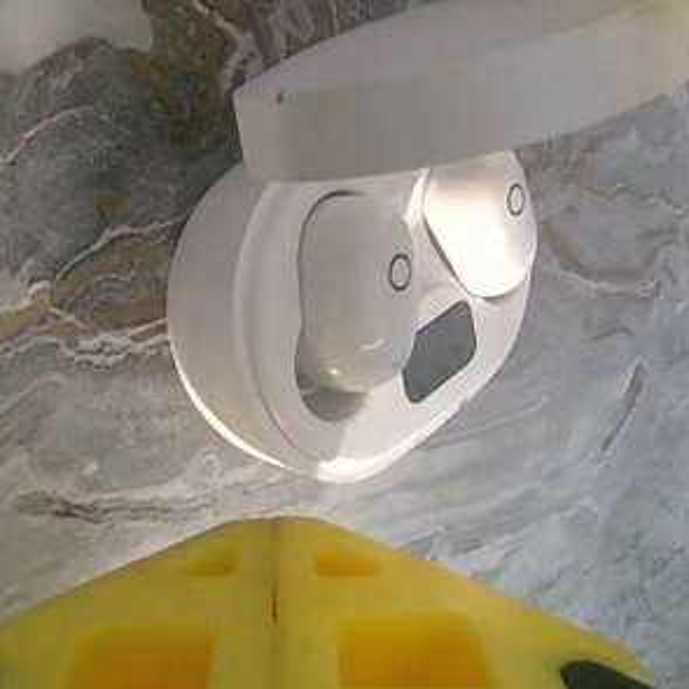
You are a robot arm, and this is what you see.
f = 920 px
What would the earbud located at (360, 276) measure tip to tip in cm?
2.1
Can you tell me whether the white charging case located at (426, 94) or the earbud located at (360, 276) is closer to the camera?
white charging case
